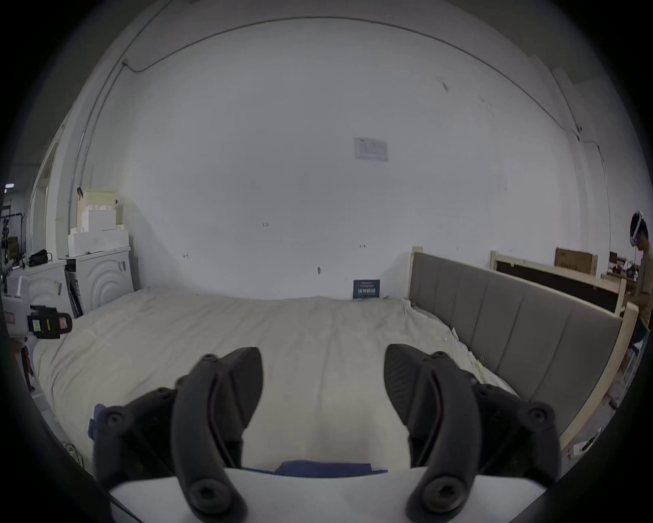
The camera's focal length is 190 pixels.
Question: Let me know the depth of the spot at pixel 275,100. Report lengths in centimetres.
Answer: I'd estimate 103.1 centimetres.

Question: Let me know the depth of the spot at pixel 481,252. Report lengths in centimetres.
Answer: I'd estimate 123.2 centimetres.

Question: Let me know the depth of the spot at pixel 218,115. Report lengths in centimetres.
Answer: I'd estimate 102.3 centimetres.

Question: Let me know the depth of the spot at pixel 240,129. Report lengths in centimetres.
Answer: I'd estimate 105.9 centimetres.

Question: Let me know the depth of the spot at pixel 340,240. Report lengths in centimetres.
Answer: I'd estimate 120.2 centimetres.

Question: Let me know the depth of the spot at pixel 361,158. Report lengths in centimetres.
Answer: I'd estimate 112.1 centimetres.

